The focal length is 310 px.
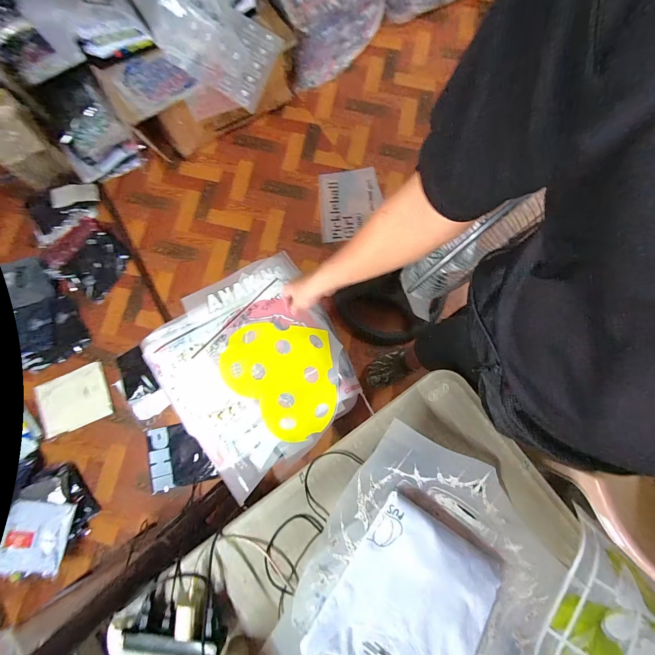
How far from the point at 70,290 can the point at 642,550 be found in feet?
7.510

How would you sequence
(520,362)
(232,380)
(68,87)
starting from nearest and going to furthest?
(520,362), (232,380), (68,87)

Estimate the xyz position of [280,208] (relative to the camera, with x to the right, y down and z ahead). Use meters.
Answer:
(-0.228, -0.578, 1.516)

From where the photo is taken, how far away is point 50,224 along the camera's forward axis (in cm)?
150.9

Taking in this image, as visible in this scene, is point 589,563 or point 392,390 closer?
point 589,563

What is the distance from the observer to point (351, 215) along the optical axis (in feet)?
5.024

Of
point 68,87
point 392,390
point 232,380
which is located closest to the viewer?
point 232,380

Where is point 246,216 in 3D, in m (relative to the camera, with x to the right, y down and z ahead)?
(-0.400, -0.544, 1.536)

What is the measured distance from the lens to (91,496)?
1.260 meters

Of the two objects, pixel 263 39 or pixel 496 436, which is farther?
pixel 263 39

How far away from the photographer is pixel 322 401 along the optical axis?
68.2 cm

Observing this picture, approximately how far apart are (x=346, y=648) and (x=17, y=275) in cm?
194.0

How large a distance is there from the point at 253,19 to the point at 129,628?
1949 millimetres

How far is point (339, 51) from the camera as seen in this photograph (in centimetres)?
161.5

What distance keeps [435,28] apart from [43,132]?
206.7cm

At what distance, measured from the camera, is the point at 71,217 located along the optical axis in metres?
1.516

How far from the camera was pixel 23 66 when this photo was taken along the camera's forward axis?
1.356m

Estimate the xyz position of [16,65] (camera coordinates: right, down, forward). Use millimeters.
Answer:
(-1335, -1126, 1342)

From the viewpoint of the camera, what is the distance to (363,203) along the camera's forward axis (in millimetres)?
1546

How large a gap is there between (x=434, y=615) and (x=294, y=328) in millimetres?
545

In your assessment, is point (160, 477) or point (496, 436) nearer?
point (496, 436)

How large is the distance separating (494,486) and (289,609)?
38.5 centimetres

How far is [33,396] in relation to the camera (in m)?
1.357
